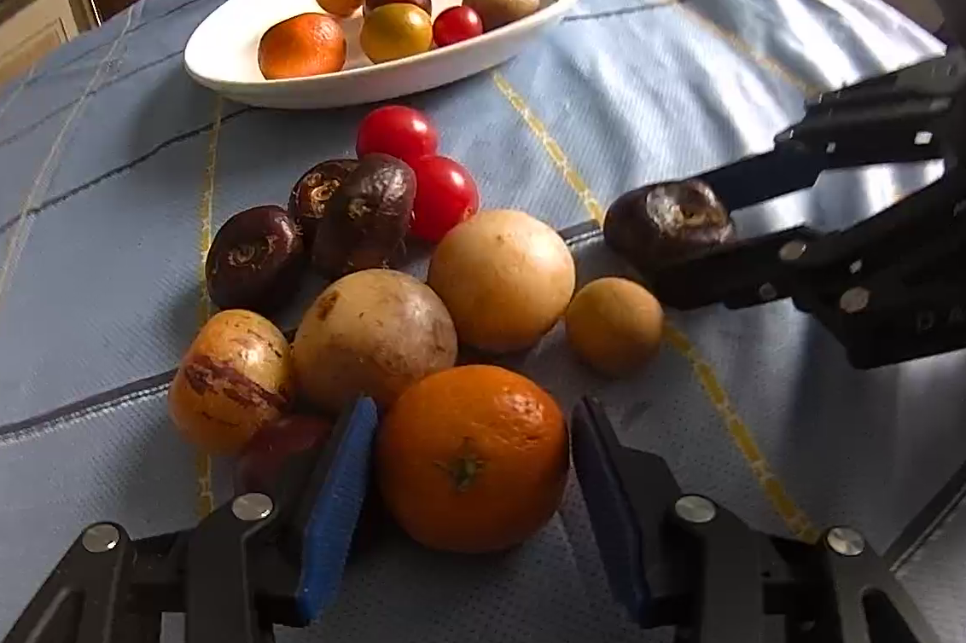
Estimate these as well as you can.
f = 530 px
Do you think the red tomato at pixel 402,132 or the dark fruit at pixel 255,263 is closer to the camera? The dark fruit.
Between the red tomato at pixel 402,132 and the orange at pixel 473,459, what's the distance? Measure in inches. 5.5 in.
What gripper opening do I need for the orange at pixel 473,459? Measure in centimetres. 4.1 cm.
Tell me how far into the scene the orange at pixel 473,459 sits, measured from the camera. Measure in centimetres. 10.1 cm.
